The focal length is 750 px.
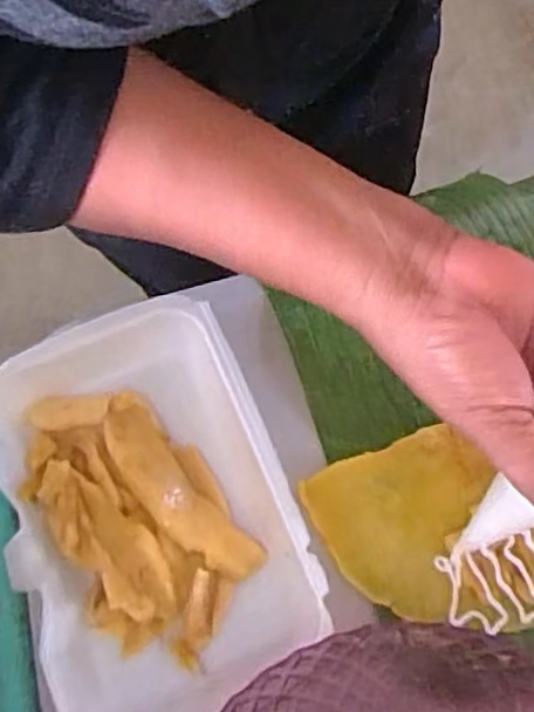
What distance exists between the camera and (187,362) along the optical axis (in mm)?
382

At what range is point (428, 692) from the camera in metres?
0.321

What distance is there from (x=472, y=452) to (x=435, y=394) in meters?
0.101

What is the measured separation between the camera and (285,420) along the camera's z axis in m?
0.381

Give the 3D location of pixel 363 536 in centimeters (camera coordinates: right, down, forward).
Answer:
(4.6, 8.1, 35.7)

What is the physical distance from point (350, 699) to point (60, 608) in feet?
0.409

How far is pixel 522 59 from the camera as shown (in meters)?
1.335

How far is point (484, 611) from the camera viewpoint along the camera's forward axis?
34.2 centimetres

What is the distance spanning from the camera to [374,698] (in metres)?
0.322

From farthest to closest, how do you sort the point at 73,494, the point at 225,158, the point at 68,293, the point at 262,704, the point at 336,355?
1. the point at 68,293
2. the point at 336,355
3. the point at 73,494
4. the point at 262,704
5. the point at 225,158

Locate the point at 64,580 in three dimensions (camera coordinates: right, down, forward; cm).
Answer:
(-8.4, 9.2, 34.6)

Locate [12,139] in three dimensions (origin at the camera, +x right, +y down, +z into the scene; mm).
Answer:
(-95, -82, 282)

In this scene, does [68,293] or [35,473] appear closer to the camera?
[35,473]

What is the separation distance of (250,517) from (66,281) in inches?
39.70

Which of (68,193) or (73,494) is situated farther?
(73,494)

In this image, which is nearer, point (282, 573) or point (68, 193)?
point (68, 193)

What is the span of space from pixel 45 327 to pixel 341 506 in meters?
0.960

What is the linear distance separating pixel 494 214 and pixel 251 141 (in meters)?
0.186

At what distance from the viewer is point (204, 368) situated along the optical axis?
1.242 feet

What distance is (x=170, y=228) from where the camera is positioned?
292 millimetres

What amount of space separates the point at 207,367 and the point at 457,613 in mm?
160

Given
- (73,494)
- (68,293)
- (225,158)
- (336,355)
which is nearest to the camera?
(225,158)

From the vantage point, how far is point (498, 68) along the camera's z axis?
1345 millimetres
